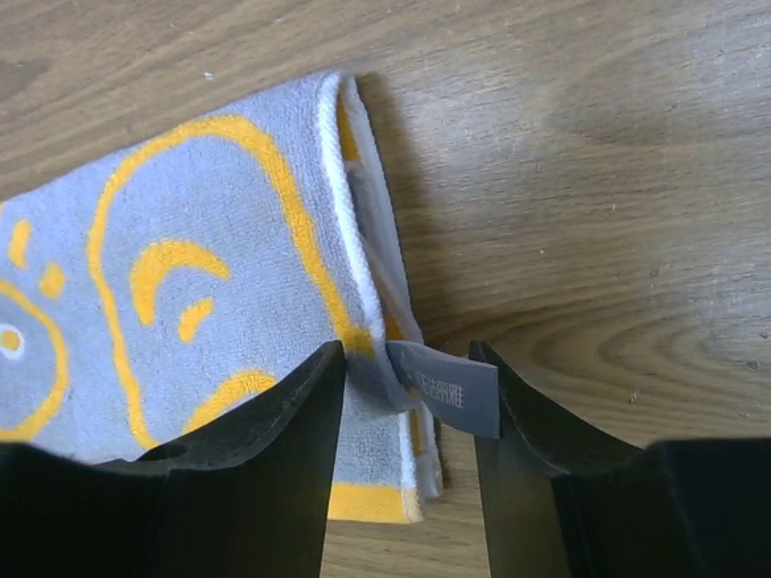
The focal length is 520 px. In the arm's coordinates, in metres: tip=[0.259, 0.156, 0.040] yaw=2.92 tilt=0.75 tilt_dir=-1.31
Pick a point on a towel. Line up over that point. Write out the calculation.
Towel: pixel (174, 273)
Spot straight below the gripper: (405, 354)
Offset right in the image ≈ -0.090 m
Offset up in the image ≈ 0.018 m
Image right, in the arm's axes = (cos(yaw), sin(yaw)) = (cos(2.92), sin(2.92)) = (-0.976, 0.220)
Image up, in the arm's axes = (-sin(yaw), cos(yaw)) = (-0.220, -0.976)
Move = offset right × image right + offset up × image up = -0.090 × (-0.976, 0.220) + 0.018 × (-0.220, -0.976) = (0.084, -0.037) m
Target = tip + move = (0.259, 0.156) + (0.084, -0.037) = (0.343, 0.119) m
Distance to move = √(0.084² + (-0.037)²) = 0.092 m
Already lined up (within 0.02 m)? 0.092 ≥ 0.02, so no
